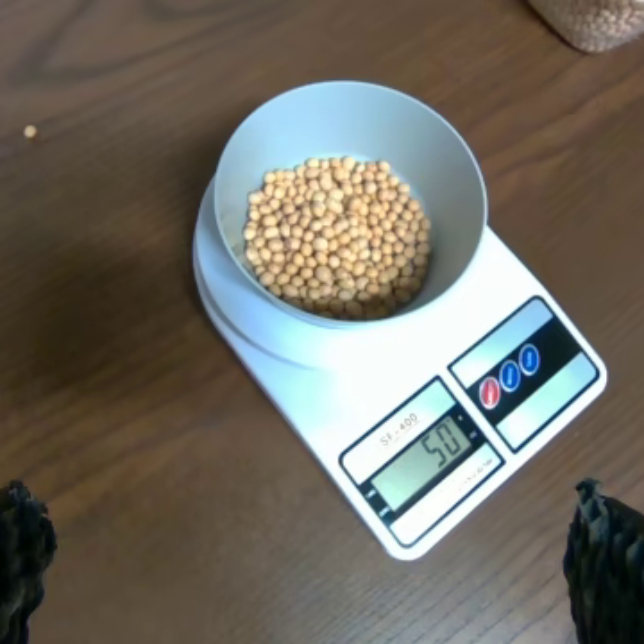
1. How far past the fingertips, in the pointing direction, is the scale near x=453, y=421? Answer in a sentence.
In the pointing direction, the distance still to close between the jaws and the scale near x=453, y=421 is 16.9 cm.
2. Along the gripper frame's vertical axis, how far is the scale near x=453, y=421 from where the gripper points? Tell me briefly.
Move the gripper 10.0 cm down.
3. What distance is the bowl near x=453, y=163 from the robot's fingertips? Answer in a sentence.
The distance separating the bowl near x=453, y=163 from the fingertips is 21.7 cm.
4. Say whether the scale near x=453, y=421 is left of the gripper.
nope
